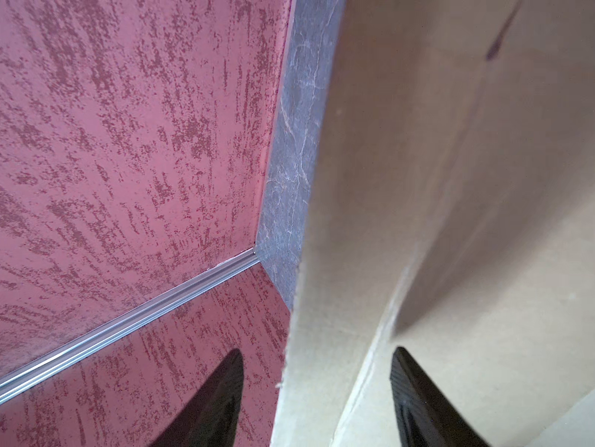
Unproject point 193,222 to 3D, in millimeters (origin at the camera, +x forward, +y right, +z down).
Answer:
(501, -198, -2)

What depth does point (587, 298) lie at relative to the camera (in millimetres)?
86

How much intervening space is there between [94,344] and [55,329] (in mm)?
101

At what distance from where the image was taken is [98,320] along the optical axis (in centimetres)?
56.6

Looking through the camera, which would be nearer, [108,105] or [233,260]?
[108,105]

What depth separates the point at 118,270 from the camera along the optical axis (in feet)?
1.559

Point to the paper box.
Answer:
(504, 232)

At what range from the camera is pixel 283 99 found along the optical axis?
1.113ft

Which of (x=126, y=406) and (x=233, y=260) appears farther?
(x=233, y=260)

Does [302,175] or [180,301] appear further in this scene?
[180,301]

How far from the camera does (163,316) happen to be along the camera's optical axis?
64.8 cm

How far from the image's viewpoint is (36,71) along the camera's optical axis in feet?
0.713

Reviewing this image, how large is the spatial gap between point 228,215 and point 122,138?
0.269 m

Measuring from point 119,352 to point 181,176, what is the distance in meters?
0.448

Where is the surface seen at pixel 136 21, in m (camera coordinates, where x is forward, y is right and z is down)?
(0.227, -0.140, -0.166)

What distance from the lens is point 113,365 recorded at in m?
0.581

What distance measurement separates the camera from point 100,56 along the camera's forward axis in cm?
23.1

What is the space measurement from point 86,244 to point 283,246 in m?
0.310
